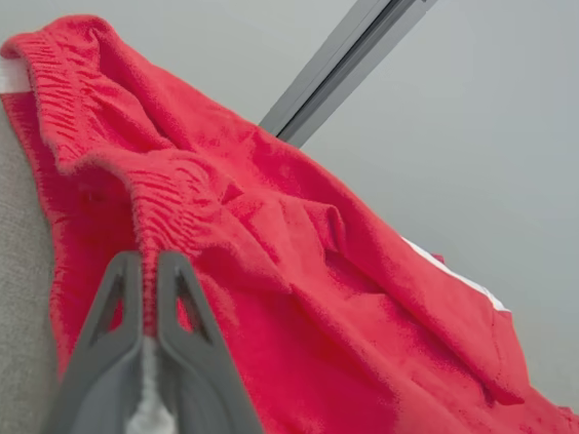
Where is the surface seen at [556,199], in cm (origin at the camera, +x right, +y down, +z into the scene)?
(33.6, -2.1, 74.4)

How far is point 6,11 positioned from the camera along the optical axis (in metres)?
0.486

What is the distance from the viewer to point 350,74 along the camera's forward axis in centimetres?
60.5

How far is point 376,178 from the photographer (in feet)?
2.276

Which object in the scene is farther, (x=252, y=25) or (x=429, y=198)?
(x=429, y=198)

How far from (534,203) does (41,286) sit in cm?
71.0

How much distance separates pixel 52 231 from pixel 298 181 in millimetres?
137

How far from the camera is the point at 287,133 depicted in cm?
64.4

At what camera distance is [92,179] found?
0.503ft

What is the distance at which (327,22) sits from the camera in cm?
55.7

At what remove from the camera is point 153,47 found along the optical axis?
1.763 ft

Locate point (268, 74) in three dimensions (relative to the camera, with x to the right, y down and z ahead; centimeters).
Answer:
(-2.5, -16.0, 58.1)

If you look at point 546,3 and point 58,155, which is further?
point 546,3

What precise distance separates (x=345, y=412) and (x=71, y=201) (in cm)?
12.0

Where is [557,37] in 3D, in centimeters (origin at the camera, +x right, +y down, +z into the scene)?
(27.3, -18.7, 60.3)

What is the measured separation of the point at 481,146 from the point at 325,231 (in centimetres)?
47.4

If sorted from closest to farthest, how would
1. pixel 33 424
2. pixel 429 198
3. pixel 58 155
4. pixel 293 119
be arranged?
pixel 33 424, pixel 58 155, pixel 293 119, pixel 429 198

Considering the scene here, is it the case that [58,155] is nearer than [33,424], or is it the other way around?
[33,424]

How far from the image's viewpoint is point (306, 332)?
0.179 meters

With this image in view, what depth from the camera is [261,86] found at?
0.589m

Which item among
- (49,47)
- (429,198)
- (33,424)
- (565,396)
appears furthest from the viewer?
(429,198)

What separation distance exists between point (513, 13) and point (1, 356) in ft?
1.959

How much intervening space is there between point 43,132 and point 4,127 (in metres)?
0.056
